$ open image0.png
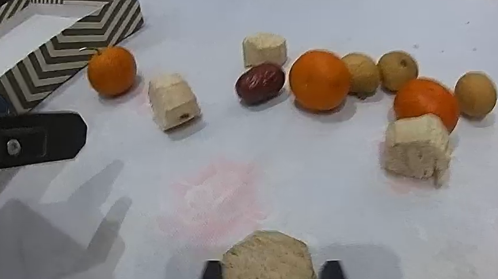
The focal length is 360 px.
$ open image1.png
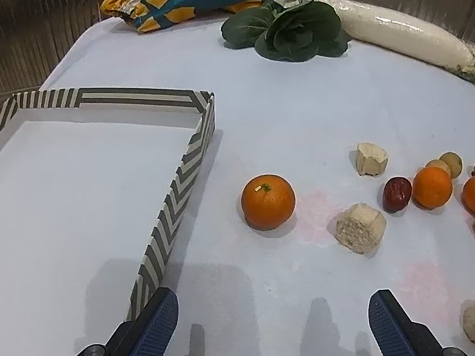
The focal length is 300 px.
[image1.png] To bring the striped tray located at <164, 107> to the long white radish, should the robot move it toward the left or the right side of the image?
right
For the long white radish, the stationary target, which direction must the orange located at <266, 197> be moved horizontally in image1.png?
right
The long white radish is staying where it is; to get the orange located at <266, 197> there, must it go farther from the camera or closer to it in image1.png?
farther
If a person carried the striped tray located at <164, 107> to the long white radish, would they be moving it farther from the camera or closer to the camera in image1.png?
farther
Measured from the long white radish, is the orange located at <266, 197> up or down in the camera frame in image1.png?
down
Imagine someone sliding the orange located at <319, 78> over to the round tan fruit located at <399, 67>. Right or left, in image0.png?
right
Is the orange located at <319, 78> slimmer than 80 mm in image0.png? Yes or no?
yes
